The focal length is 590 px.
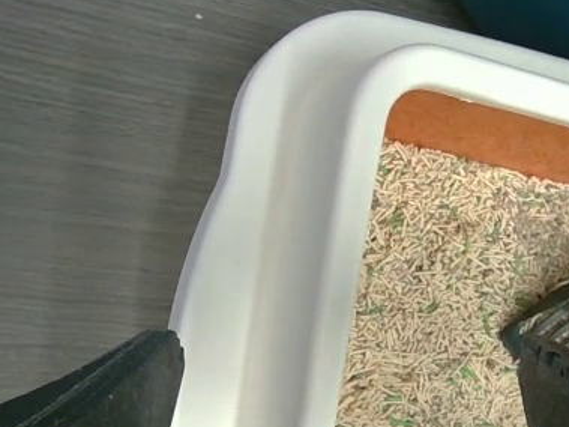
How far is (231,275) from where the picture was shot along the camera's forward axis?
20.2 centimetres

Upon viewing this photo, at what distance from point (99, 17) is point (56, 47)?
0.084 feet

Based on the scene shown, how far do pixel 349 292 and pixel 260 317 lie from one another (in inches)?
1.60

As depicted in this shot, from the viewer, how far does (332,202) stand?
6.67 inches

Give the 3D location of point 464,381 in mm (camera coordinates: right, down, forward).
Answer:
(109, 102, 342)

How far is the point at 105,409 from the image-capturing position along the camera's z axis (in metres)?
0.104

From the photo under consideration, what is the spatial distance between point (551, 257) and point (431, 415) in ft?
0.412

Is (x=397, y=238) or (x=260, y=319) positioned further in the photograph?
(x=397, y=238)

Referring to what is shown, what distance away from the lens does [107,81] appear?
0.314 m

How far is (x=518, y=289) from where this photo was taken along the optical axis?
13.89 inches

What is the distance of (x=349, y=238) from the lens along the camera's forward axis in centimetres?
17.0

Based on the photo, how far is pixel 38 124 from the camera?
0.308 meters

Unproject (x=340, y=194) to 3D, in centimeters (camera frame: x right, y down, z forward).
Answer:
(1.6, -0.5, 16.9)

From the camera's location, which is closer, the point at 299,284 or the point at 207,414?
the point at 299,284

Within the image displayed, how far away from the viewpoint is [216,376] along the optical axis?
201 millimetres

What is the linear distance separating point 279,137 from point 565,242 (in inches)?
9.41

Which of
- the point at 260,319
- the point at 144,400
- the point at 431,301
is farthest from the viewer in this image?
the point at 431,301

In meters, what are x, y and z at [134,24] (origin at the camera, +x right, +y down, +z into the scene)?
(-0.074, -0.093, 0.316)

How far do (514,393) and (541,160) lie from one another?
14.7 centimetres

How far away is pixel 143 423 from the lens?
0.397 feet

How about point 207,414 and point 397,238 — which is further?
point 397,238

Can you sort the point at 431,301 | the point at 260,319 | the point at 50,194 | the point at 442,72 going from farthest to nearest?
1. the point at 431,301
2. the point at 50,194
3. the point at 260,319
4. the point at 442,72

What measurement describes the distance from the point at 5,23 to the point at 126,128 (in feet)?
0.230
